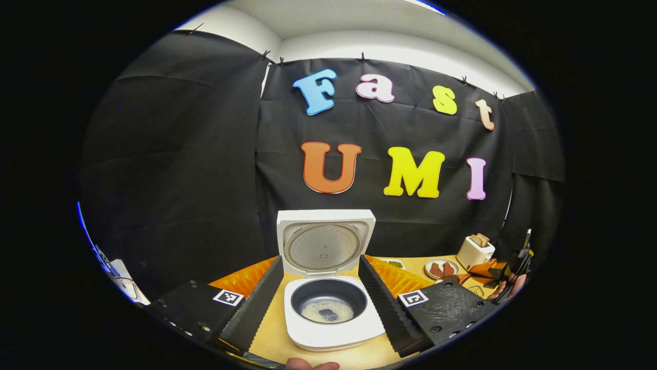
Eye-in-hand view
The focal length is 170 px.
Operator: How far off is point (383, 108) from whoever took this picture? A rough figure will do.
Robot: Along the camera's viewing axis, point (383, 108) is 0.74 meters out.
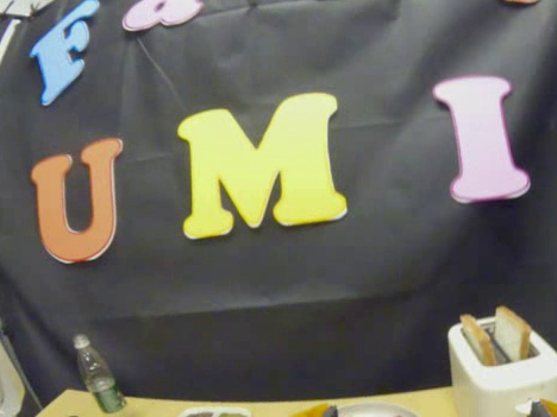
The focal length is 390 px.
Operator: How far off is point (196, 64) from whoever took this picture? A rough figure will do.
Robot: Along the camera's viewing axis, point (196, 64) is 0.87 meters out.
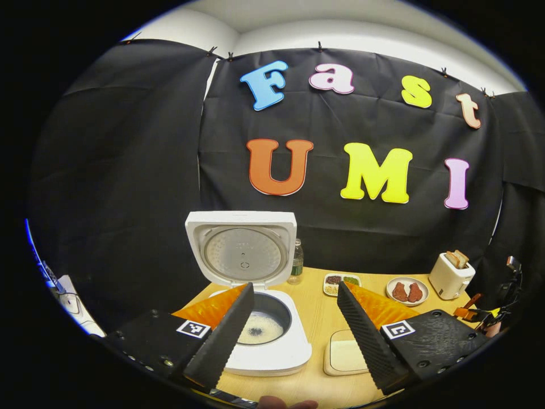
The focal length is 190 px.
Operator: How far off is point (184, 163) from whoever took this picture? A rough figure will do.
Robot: Along the camera's viewing axis, point (184, 163) is 0.79 meters out.
